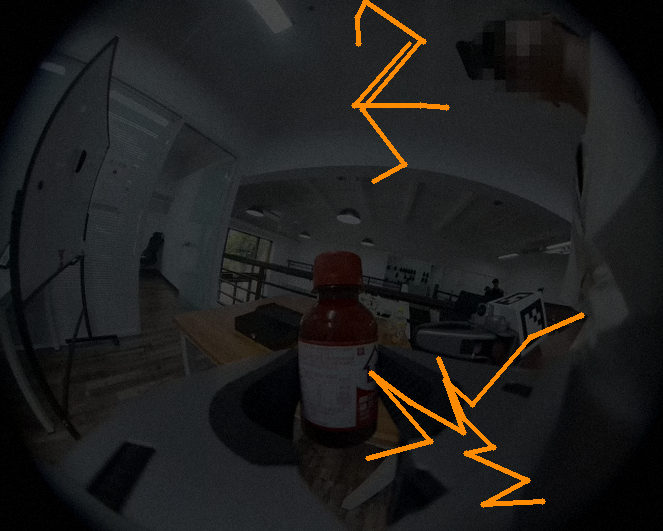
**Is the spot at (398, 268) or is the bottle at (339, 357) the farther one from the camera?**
The spot at (398, 268)

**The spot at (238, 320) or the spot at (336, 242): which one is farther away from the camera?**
The spot at (336, 242)

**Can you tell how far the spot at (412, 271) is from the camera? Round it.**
6.6 m

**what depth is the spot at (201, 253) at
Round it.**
1.8 m

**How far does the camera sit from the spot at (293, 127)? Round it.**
1.8 m

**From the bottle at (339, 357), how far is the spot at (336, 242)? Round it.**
7.0 m

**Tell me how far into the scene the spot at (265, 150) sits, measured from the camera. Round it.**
1.9 m

